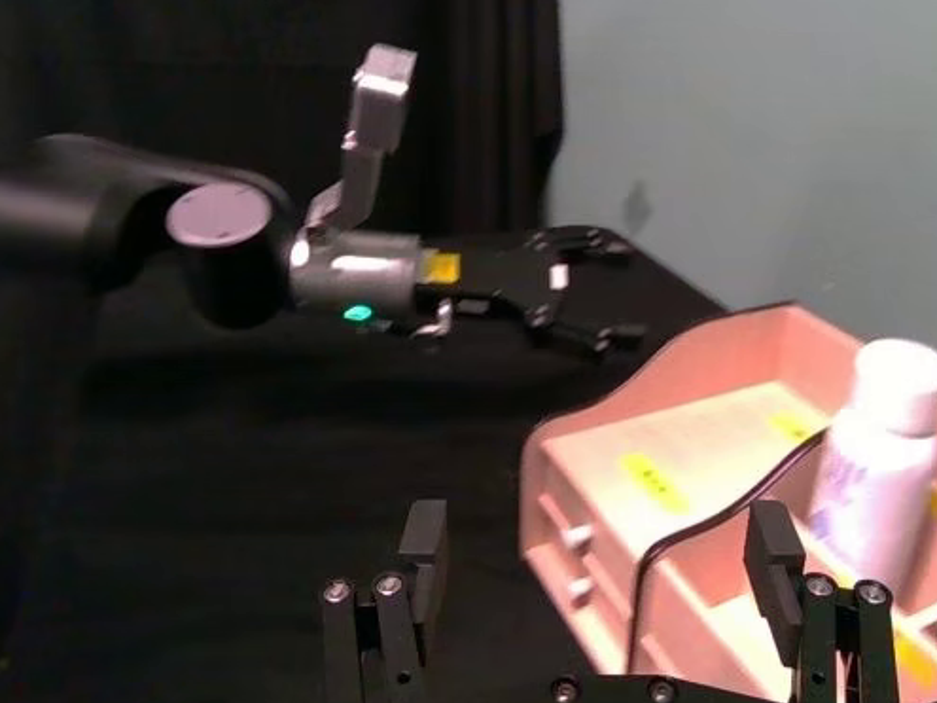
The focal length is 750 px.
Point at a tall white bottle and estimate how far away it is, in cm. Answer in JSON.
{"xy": [881, 448], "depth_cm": 29.1}
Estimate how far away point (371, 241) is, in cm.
47.7
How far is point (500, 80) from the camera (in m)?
1.07
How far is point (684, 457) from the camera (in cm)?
40.8
